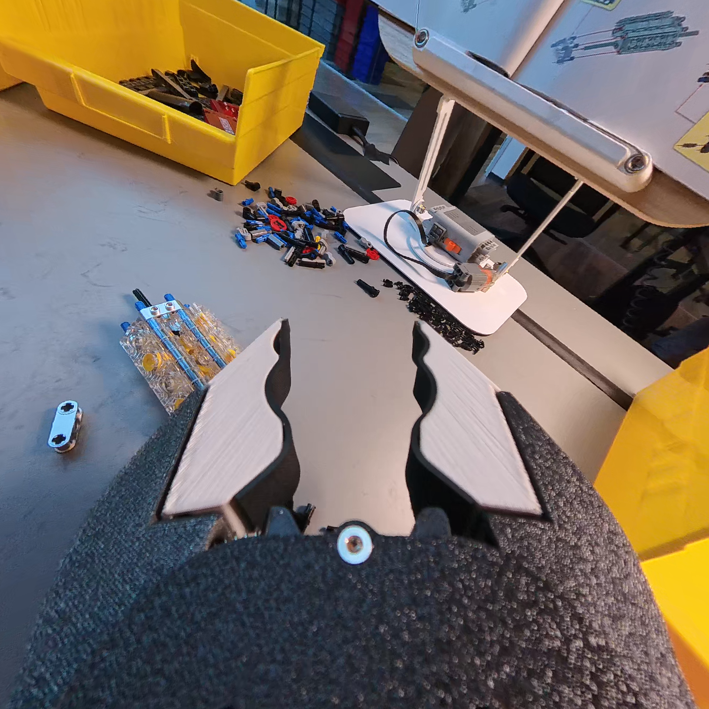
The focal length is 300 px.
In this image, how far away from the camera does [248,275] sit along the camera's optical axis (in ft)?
0.82

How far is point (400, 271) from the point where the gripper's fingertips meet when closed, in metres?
0.20

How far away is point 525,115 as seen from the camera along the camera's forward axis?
0.22 m

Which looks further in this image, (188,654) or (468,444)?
(468,444)

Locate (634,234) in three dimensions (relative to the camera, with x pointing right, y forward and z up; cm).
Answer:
(320.3, 339.7, 137.3)

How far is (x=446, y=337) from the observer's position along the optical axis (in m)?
0.28

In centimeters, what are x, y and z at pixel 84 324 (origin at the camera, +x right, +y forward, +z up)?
(-16.3, 17.9, 1.8)

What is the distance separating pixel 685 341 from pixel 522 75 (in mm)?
2126

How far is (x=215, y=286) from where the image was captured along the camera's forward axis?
0.23 metres

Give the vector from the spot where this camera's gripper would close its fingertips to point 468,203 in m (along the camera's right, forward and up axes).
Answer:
(0.989, 2.423, 1.295)

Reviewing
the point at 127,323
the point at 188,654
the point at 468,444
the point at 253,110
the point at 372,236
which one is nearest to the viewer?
the point at 188,654

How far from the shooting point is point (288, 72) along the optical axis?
32.9 centimetres

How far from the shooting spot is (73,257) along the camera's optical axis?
0.20 m

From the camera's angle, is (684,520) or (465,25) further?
(465,25)

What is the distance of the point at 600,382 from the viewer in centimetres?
33.0

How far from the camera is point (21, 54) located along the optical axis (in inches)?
9.70

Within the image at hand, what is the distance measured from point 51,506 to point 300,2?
19.873 feet

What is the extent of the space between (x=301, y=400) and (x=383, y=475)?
7.0 cm

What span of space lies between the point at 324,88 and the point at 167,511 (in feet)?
14.43

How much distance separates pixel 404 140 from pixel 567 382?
2.13 m

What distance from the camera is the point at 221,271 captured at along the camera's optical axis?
0.792 ft

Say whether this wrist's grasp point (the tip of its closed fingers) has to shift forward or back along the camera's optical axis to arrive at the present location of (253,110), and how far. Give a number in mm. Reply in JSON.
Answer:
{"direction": "forward", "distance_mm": 125}

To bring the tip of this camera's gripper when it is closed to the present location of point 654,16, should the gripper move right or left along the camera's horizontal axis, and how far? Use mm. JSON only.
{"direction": "right", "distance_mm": 186}

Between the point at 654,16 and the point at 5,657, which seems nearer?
the point at 5,657

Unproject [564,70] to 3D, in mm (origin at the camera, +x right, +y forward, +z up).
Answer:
(146, 207, 197)

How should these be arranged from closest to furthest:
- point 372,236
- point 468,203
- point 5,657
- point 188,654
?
point 188,654 → point 5,657 → point 372,236 → point 468,203

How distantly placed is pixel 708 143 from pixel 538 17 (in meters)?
0.14
